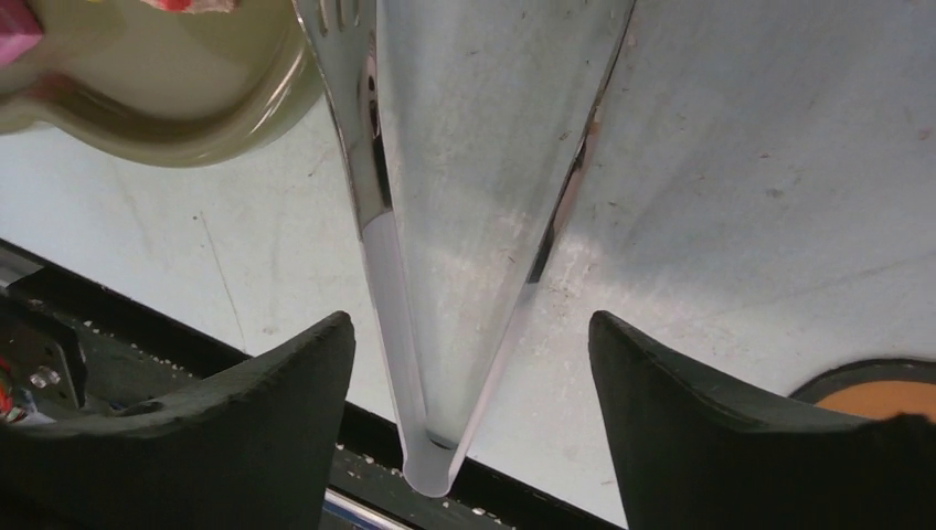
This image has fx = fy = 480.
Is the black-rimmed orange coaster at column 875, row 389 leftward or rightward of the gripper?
Right

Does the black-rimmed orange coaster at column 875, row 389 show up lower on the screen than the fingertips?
Yes

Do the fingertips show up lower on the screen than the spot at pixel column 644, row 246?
Yes

